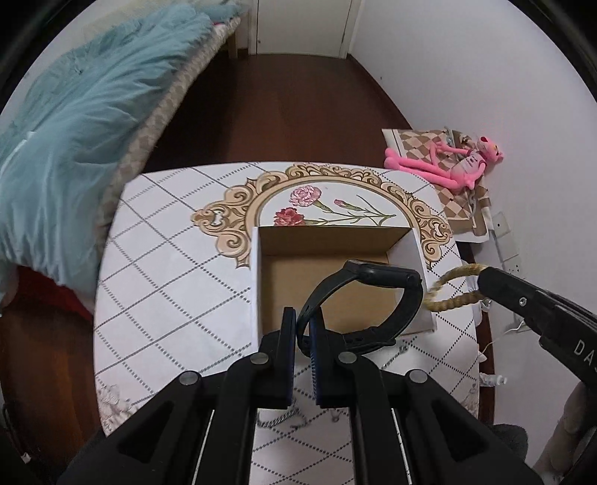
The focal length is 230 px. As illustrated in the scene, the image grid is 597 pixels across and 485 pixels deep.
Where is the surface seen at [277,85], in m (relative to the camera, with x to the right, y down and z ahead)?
(-0.162, -1.157, 1.268)

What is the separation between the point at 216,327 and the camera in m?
0.248

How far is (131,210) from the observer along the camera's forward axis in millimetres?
292

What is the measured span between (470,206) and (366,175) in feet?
2.109

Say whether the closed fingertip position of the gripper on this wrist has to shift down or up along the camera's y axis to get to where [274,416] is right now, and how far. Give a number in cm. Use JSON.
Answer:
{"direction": "down", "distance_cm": 15.2}

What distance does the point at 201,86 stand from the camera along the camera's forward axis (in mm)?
1215

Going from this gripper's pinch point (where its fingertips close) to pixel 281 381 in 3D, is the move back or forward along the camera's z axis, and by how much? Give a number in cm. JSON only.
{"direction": "back", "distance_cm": 5.9}

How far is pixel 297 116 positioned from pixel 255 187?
41.03 inches

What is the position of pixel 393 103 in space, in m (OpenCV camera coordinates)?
(0.623, -1.002, 1.197)

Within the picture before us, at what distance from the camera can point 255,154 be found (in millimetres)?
973

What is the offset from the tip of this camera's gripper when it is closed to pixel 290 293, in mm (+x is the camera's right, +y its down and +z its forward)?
(-12, 13, 142)

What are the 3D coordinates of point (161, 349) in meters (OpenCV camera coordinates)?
(-0.170, 0.118, 0.226)

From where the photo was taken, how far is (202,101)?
3.703 feet

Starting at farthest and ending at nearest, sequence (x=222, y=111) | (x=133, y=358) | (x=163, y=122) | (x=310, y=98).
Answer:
(x=310, y=98)
(x=222, y=111)
(x=163, y=122)
(x=133, y=358)

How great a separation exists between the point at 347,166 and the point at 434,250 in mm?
201

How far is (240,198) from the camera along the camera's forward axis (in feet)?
1.051

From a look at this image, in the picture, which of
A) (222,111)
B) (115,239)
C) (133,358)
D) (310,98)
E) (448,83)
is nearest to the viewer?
(133,358)

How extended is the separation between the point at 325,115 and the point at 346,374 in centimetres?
139.4

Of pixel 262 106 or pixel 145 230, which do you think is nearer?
pixel 145 230

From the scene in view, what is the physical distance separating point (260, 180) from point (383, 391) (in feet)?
1.083

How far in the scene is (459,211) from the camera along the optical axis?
669 mm

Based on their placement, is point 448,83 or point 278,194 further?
point 448,83

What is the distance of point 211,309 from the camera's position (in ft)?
0.839

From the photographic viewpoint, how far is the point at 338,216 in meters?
0.326

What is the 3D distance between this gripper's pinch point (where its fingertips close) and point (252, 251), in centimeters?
10.1

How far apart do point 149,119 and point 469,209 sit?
1.067 meters

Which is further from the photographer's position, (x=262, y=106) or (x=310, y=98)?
(x=310, y=98)
